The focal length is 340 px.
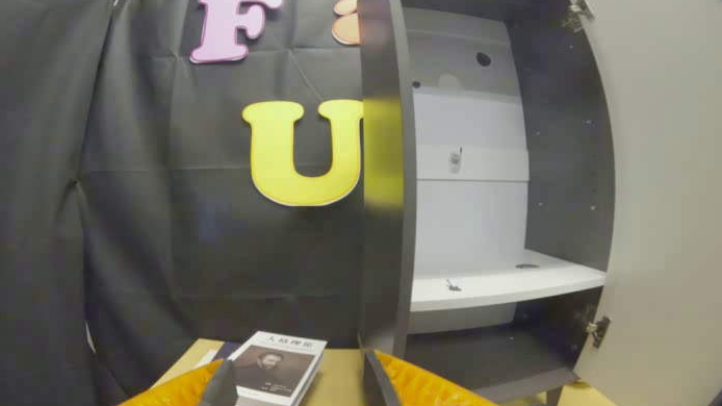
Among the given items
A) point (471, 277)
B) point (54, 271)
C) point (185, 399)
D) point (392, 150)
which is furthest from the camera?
point (54, 271)

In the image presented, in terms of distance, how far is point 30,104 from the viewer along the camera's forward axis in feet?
1.705

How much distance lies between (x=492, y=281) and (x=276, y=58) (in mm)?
926

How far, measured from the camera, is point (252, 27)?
0.929 meters

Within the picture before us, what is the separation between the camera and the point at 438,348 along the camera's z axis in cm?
61.7

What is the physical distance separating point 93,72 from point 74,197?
0.500m

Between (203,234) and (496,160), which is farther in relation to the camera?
(203,234)

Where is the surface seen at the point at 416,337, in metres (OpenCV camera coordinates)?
(0.134, 0.332, 0.670)

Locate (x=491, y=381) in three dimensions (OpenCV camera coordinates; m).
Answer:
(0.246, 0.346, 0.472)

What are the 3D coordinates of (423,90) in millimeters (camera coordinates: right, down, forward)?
(154, -290, 718)

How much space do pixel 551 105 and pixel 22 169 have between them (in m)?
1.304

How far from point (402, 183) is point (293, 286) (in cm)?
64.2

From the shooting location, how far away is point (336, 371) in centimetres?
75.3

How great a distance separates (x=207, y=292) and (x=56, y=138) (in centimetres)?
70.8

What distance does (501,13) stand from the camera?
0.680 m

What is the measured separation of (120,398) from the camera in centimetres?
76.2

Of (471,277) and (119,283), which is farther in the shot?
(119,283)

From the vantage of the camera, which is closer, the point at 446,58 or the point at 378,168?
the point at 378,168

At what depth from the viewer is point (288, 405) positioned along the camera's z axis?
0.443m

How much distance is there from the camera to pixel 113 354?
0.784 metres

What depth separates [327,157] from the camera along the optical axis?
0.933 m

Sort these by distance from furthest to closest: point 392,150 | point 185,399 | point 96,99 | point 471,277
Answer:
point 96,99 > point 471,277 > point 392,150 > point 185,399

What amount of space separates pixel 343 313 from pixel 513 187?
61.1 centimetres
